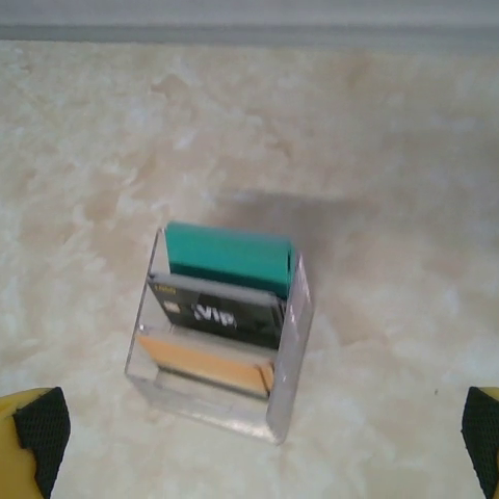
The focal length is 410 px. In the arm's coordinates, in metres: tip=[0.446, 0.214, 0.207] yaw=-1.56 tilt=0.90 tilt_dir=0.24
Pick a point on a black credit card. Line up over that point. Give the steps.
Black credit card: at (228, 311)
Spot straight below the gripper: (349, 425)
Gap right in the image ≈ -0.063 m
Gap up in the image ≈ 0.066 m
Image right, in the arm's axes = (cos(yaw), sin(yaw)) = (cos(-1.56), sin(-1.56)) = (0.011, -1.000)
Image up, in the arm's axes = (-sin(yaw), cos(yaw)) = (1.000, 0.011)
Move = gap right · image right + gap up · image up = -0.063 · (0.011, -1.000) + 0.066 · (1.000, 0.011) = (0.065, 0.064) m
Target = tip + move = (0.446, 0.214) + (0.065, 0.064) = (0.511, 0.278) m
Length of the move = √(0.065² + 0.064²) = 0.091 m
Lined up before moving (within 0.02 m)? 0.091 ≥ 0.02, so no
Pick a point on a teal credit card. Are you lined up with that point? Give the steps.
Teal credit card: at (254, 260)
Spot straight below the gripper: (349, 425)
Gap right in the image ≈ -0.043 m
Gap up in the image ≈ 0.093 m
Image right, in the arm's axes = (cos(yaw), sin(yaw)) = (cos(-1.56), sin(-1.56)) = (0.011, -1.000)
Image up, in the arm's axes = (-sin(yaw), cos(yaw)) = (1.000, 0.011)
Move = gap right · image right + gap up · image up = -0.043 · (0.011, -1.000) + 0.093 · (1.000, 0.011) = (0.093, 0.044) m
Target = tip + move = (0.446, 0.214) + (0.093, 0.044) = (0.539, 0.258) m
Length of the move = √(0.093² + 0.044²) = 0.103 m
Lined up (within 0.02 m)? 0.103 ≥ 0.02, so no
